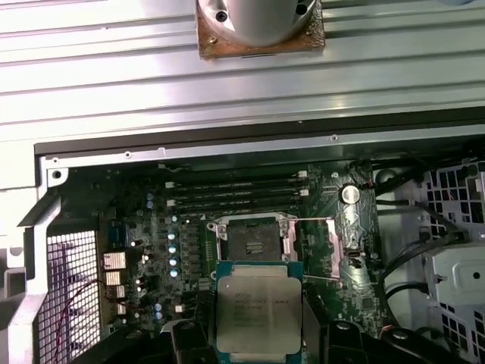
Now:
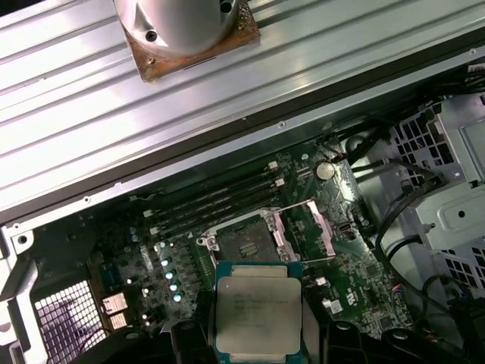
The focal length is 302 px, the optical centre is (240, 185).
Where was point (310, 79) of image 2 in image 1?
[362, 102]
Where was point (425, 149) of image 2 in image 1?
[456, 202]
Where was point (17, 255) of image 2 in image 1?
[48, 187]
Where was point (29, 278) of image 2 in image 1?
[50, 212]
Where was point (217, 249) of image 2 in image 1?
[225, 238]
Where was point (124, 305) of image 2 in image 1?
[122, 265]
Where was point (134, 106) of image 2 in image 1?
[184, 79]
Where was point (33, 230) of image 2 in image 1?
[69, 168]
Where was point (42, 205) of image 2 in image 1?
[84, 147]
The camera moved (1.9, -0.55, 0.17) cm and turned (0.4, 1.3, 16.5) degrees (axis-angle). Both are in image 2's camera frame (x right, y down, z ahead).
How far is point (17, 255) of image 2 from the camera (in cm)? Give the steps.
Match in image 1: (48, 187)
Lens distortion: small
Without the rotation = (48, 187) rotated by (-0.4, -1.3, -16.5) degrees = (47, 245)
Shift in x = 47 - 17 = 30 px
Pixels from centre = 47 - 240 = -193 px
Depth = (focal length × move right - pixels from centre × move ahead) / shift = (302 × 1.9 - (-193) × 0.17) / 30 = (573.8 - (-32.81)) / 30 = 606.61 / 30 = 20.2 cm
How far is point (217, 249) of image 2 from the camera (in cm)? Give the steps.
Match in image 1: (225, 238)
Lens distortion: small
Without the rotation = (225, 238) rotated by (-0.4, -1.3, -16.5) degrees = (234, 243)
Shift in x = 234 - 217 = 17 px
Pixels from centre = 234 - 240 = -6 px
Depth = (focal length × move right - pixels from centre × move ahead) / shift = (302 × 1.9 - (-6) × 0.17) / 17 = (573.8 - (-1.02)) / 17 = 574.82 / 17 = 33.8 cm
